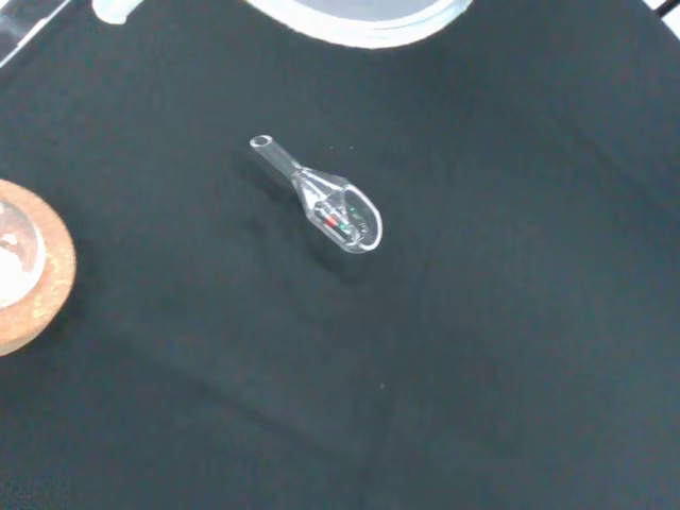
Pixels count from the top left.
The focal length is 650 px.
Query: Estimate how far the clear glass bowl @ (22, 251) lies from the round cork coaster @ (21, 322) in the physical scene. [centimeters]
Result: About 3.2 cm.
